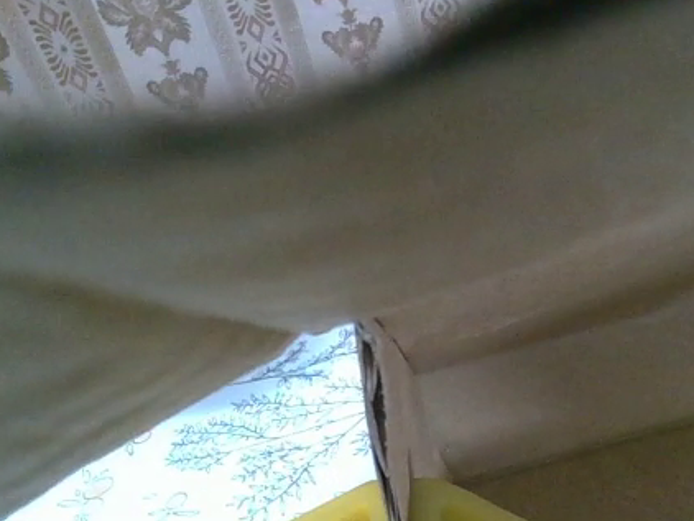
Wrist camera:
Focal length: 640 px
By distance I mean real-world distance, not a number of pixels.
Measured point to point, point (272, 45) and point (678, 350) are 15.6 in apart.
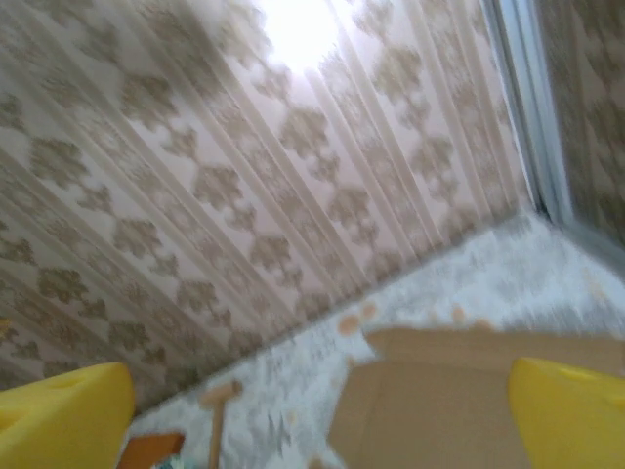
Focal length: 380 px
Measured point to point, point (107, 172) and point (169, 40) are 7.2 in apart.
